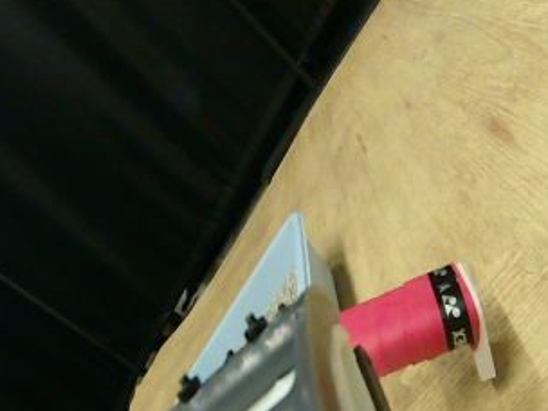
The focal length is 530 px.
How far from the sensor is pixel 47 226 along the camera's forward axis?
726 mm

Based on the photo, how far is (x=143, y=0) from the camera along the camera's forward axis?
700mm

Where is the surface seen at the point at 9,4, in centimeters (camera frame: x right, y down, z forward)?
(-32.9, -24.9, 66.9)

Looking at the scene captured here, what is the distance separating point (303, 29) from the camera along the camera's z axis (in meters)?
0.749

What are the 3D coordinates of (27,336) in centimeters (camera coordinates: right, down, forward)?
(-33.7, 18.0, 73.6)

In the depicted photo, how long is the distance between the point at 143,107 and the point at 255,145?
0.531 feet

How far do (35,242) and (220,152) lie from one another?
278 mm

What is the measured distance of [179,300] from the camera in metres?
0.778

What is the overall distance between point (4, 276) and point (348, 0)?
1.994 feet

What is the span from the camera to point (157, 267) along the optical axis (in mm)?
769

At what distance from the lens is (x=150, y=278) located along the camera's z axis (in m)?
0.769

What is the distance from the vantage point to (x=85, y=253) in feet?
2.438

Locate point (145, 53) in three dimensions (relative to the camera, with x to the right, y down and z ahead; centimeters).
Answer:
(-17.2, -20.2, 71.3)

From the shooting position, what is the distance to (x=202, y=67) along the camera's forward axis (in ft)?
2.399

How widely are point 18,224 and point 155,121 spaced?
0.227 m

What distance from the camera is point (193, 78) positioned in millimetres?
732

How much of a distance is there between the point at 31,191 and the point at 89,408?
0.314 metres

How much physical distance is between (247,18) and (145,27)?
0.138m
